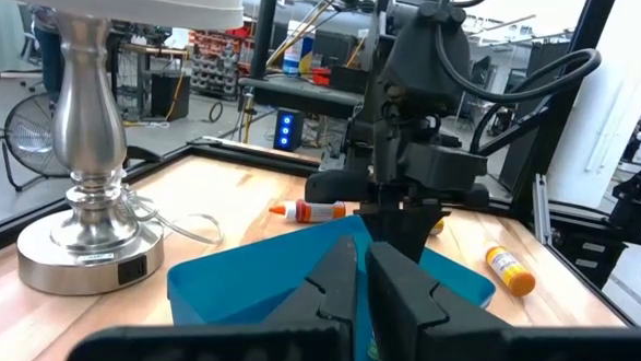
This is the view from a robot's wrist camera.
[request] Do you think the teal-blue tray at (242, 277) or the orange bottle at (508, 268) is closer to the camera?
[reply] the teal-blue tray
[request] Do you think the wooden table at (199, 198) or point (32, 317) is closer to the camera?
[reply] point (32, 317)
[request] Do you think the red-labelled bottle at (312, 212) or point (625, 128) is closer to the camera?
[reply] the red-labelled bottle at (312, 212)
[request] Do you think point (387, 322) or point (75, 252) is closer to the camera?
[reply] point (387, 322)
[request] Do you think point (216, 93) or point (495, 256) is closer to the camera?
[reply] point (495, 256)
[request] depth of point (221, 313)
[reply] about 12.0 in
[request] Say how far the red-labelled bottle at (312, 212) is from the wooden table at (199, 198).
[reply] about 8.4 in
